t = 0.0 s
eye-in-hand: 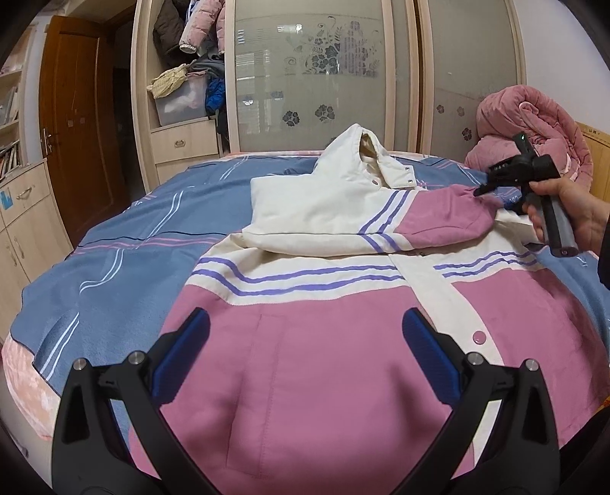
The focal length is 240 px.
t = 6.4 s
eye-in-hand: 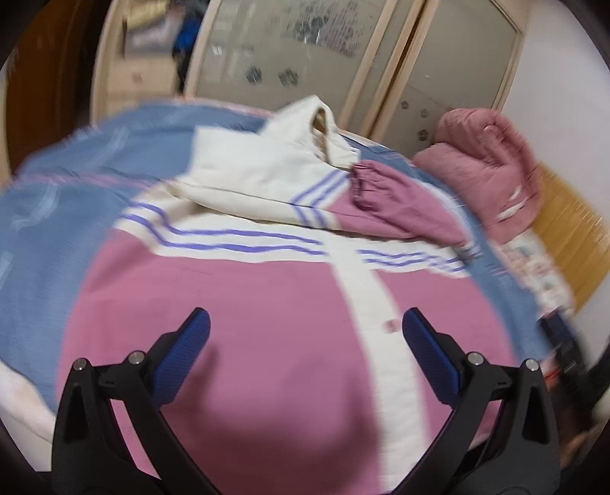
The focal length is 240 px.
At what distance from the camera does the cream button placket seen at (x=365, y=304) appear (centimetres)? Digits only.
22.7
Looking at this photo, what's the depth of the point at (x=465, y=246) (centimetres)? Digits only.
38.8
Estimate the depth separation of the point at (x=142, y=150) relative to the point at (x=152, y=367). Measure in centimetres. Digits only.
26.7
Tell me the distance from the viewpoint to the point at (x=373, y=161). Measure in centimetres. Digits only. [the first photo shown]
54.4
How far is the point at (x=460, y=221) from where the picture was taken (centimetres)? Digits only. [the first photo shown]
30.3
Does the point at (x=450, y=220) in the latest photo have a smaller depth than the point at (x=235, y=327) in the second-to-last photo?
no
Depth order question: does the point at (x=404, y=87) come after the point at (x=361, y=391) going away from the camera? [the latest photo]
yes
